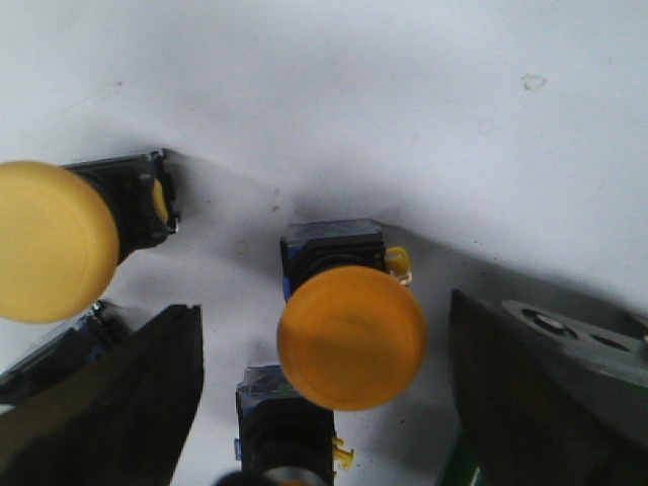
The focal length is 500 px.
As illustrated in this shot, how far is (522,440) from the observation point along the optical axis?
86 millimetres

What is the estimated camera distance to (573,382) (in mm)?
80

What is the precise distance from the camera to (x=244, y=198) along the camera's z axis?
0.191 meters

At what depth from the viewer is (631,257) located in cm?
20.3

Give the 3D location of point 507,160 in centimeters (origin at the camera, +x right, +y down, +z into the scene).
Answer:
(7.1, -2.3, 19.3)

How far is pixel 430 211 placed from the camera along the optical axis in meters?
0.195

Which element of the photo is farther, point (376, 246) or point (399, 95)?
point (399, 95)

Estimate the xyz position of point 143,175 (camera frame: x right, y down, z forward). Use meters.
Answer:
(-0.054, -0.013, 0.150)

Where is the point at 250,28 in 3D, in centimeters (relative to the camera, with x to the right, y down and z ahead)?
(-2.7, -6.9, 17.9)

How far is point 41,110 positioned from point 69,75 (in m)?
0.016

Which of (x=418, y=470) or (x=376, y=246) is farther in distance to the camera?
(x=418, y=470)

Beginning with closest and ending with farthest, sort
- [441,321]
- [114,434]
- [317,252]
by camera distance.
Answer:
[114,434]
[317,252]
[441,321]

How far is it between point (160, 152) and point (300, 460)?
4.59 inches

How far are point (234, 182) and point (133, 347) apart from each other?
0.103 m

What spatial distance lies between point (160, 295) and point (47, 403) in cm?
12.6

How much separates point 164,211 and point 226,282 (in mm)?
51

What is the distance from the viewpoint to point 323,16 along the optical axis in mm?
179

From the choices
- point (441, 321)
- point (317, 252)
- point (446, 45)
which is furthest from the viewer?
point (441, 321)

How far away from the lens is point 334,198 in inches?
7.58

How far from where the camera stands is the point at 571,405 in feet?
0.242

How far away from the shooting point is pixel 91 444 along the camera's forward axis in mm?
70

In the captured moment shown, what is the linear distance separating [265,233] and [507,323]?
0.111 m
